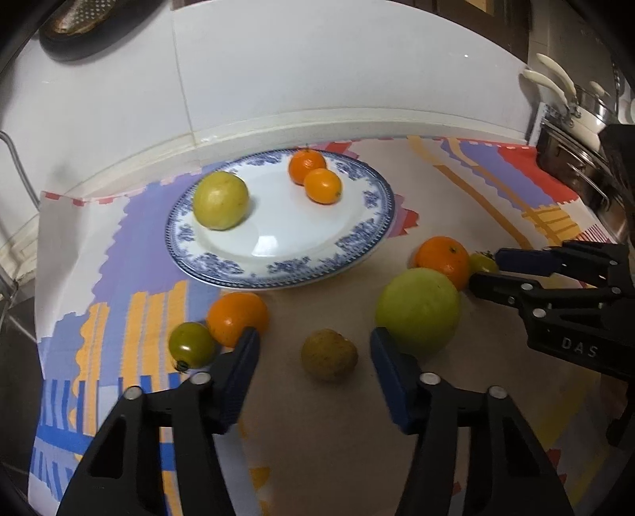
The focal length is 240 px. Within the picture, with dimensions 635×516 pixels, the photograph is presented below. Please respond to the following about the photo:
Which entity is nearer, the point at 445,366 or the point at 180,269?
the point at 445,366

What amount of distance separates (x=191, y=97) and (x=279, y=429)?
345mm

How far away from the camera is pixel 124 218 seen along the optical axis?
24.1cm

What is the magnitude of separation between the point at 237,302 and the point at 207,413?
72 mm

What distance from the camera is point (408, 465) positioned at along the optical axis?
8.8cm

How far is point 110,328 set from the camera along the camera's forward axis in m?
0.142

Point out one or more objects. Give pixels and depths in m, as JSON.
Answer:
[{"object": "white tiled wall", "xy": [317, 71], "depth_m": 0.239}, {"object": "small brown fruit", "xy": [329, 360], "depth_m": 0.111}, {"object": "yellow-green fruit", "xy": [220, 200], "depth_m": 0.179}, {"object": "blue-rimmed white plate", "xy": [277, 242], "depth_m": 0.191}, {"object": "big green fruit", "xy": [418, 312], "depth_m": 0.106}, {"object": "green tomato", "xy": [191, 344], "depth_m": 0.116}]

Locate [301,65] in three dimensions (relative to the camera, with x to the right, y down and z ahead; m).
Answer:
(-0.016, -0.258, 0.228)

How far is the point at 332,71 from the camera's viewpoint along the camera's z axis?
24.2 cm

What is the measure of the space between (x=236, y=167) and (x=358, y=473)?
12.38 inches

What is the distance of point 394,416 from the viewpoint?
0.072 meters

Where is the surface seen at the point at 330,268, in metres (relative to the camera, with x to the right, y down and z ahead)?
(0.010, -0.001, 0.159)

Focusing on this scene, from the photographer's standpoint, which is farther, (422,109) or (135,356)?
(422,109)

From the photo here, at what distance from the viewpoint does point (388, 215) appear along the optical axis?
19.2 centimetres

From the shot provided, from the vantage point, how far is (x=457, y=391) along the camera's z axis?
68 millimetres

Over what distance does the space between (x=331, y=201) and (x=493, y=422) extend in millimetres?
203

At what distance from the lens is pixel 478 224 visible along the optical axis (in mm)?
208

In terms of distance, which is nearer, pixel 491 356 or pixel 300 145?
pixel 491 356
